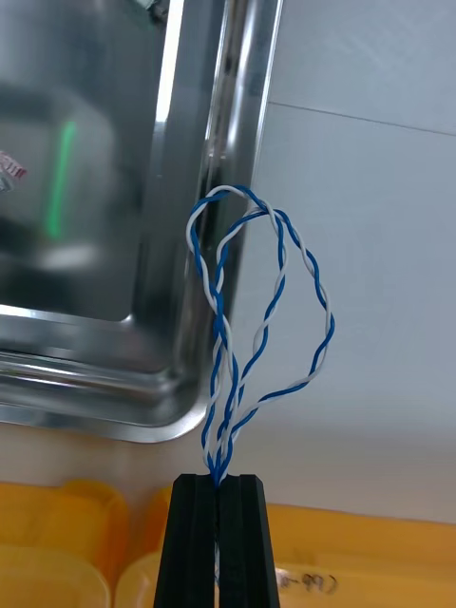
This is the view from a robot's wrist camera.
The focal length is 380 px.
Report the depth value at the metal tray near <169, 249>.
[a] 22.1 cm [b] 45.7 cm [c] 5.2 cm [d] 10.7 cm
a
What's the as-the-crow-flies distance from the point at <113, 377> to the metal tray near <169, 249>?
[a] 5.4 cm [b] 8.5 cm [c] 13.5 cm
b
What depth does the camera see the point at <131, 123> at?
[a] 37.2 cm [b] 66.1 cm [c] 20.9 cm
c
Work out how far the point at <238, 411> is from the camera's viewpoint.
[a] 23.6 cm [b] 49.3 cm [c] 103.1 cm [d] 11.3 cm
a
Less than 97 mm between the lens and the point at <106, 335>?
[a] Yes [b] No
b
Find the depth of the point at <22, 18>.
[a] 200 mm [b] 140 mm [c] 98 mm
a
